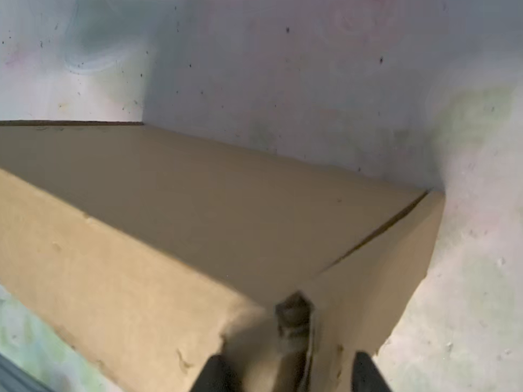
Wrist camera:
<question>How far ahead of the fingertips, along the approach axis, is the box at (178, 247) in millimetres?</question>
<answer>22 mm</answer>
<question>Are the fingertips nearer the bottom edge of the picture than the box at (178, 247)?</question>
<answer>yes</answer>
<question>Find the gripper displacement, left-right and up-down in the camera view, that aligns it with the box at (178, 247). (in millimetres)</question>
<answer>left 29 mm, up 21 mm</answer>
